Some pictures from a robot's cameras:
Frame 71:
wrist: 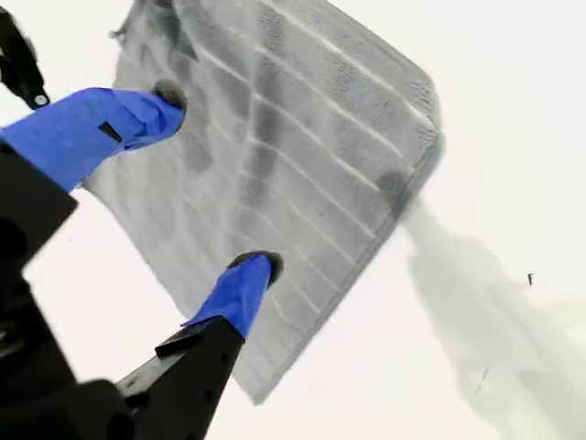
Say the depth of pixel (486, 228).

~19.7 cm

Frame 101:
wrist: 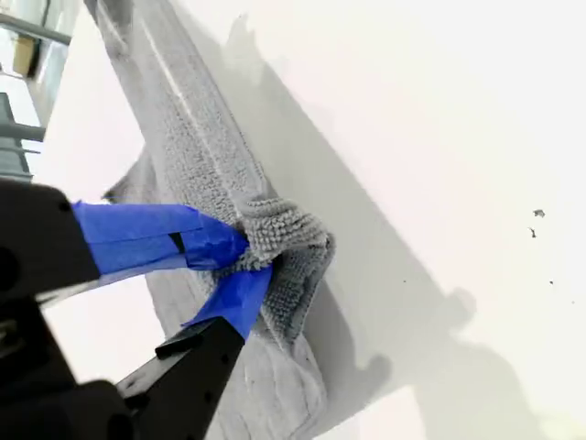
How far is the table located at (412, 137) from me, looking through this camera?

~16.9 cm

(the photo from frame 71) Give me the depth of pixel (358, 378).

~26.6 cm

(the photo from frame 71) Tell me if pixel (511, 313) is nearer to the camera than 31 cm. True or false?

true

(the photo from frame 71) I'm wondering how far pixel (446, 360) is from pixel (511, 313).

~4.7 cm

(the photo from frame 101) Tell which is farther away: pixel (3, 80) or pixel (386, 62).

pixel (3, 80)

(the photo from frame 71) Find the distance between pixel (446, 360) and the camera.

~22.5 cm

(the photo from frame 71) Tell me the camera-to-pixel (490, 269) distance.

~20.0 cm

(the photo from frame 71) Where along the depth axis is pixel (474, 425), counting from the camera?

~22.1 cm

